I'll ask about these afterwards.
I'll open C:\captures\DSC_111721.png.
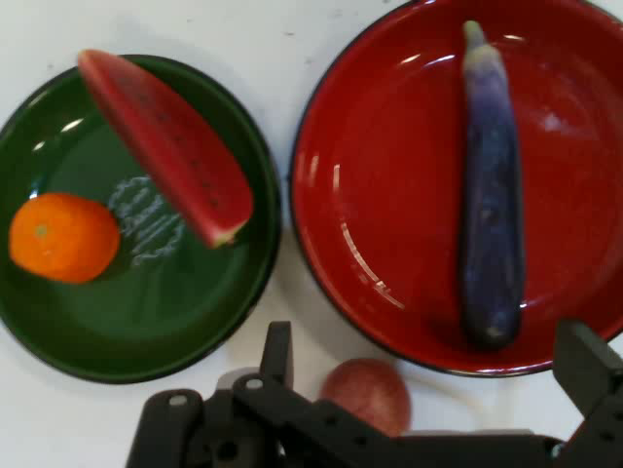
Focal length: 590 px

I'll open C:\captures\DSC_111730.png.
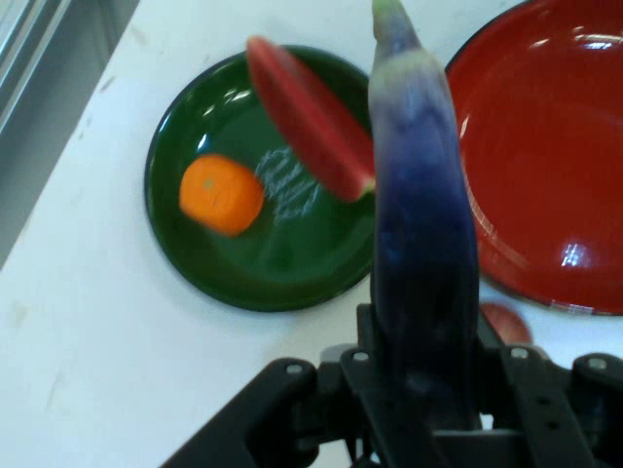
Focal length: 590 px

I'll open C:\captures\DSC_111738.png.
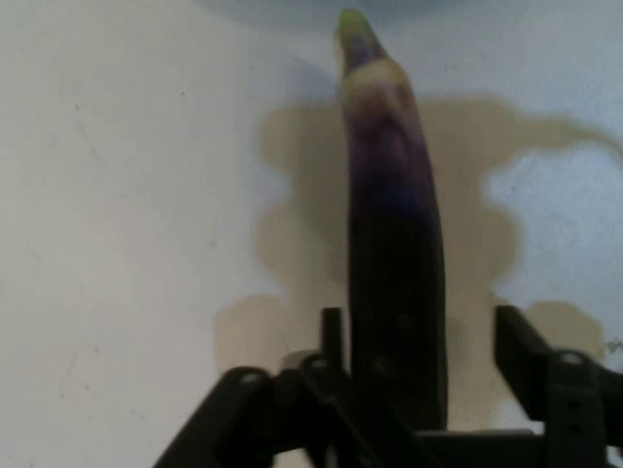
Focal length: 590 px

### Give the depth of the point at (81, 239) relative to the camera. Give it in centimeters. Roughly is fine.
about 26 centimeters

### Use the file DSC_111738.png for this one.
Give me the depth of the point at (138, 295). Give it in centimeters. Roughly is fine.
about 25 centimeters

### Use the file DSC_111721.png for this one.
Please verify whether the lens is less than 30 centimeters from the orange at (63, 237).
no

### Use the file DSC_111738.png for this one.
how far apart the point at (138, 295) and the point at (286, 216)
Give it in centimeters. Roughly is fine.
about 8 centimeters

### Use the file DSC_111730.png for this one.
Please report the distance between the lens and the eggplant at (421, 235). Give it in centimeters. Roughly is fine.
about 14 centimeters

